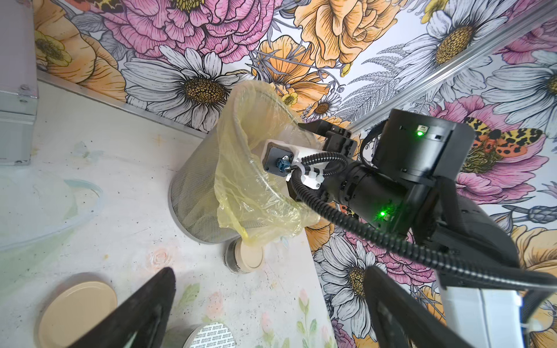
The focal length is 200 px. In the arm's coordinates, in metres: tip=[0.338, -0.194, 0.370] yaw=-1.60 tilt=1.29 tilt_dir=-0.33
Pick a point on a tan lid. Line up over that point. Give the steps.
Tan lid: pixel (84, 305)
Going straight down, the gripper lands at: (97, 321)
Gap right in the image ≈ -0.025 m
Gap up in the image ≈ 0.015 m
Image right, in the arm's axes = (cos(yaw), sin(yaw)) = (cos(-1.60), sin(-1.60)) = (-0.029, -1.000)
Image up, in the arm's axes = (-sin(yaw), cos(yaw)) = (1.000, -0.029)
Move = gap right × image right + gap up × image up = -0.025 × (-0.029, -1.000) + 0.015 × (1.000, -0.029) = (0.016, 0.025) m
Goal = tip + move = (0.338, -0.194) + (0.016, 0.025) = (0.354, -0.169) m
Length of the move = √(0.016² + 0.025²) = 0.030 m
Lined up before moving (within 0.02 m)? 0.030 ≥ 0.02, so no
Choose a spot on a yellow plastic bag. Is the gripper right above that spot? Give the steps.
Yellow plastic bag: pixel (252, 97)
Going straight down, the gripper lands at: (97, 321)
Gap right in the image ≈ 0.055 m
Gap up in the image ≈ 0.341 m
Image right, in the arm's axes = (cos(yaw), sin(yaw)) = (cos(-1.60), sin(-1.60)) = (-0.029, -1.000)
Image up, in the arm's axes = (-sin(yaw), cos(yaw)) = (1.000, -0.029)
Move = gap right × image right + gap up × image up = 0.055 × (-0.029, -1.000) + 0.341 × (1.000, -0.029) = (0.339, -0.065) m
Goal = tip + move = (0.338, -0.194) + (0.339, -0.065) = (0.677, -0.259) m
Length of the move = √(0.339² + (-0.065)²) = 0.345 m
Lined up (within 0.02 m)? 0.345 ≥ 0.02, so no
